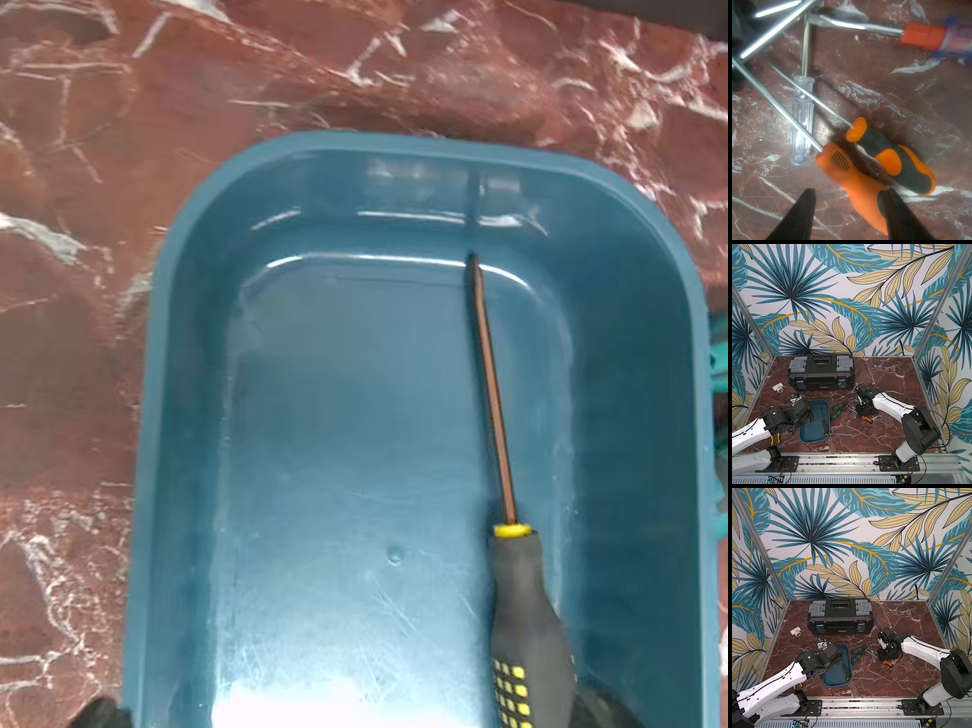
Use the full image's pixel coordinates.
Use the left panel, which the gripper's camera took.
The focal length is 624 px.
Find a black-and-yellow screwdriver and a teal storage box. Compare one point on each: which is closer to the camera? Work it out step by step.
Black-and-yellow screwdriver: pixel (525, 650), depth ≈ 21.3 cm
Teal storage box: pixel (155, 391), depth ≈ 16.6 cm
Comparison: 16.6 < 21.3
Closer: teal storage box
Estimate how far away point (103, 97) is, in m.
0.237
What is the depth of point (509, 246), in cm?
23.5
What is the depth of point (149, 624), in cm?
16.2
